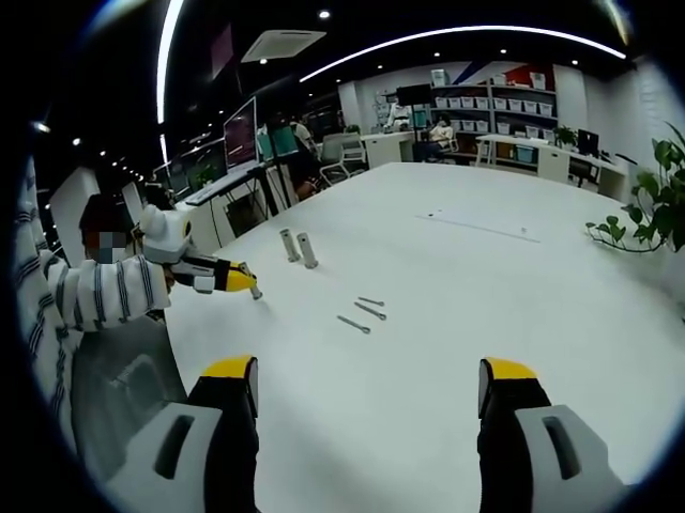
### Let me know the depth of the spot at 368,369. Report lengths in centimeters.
about 22.7 cm

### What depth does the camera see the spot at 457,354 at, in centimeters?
about 21.6 cm

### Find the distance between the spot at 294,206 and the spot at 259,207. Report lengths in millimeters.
about 1691 mm

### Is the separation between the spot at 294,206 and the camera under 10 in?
nope

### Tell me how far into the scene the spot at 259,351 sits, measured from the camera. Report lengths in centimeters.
about 26.9 cm

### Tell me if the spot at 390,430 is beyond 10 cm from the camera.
yep

